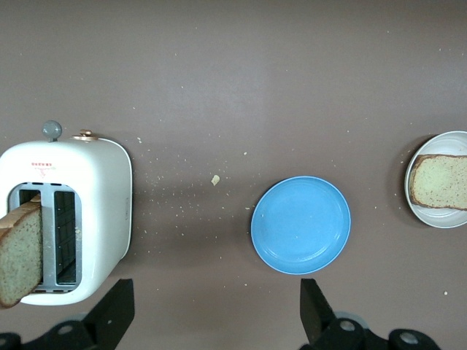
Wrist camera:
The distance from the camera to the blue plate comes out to 56 cm.
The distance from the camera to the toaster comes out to 36 cm.
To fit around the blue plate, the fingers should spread 20 cm.
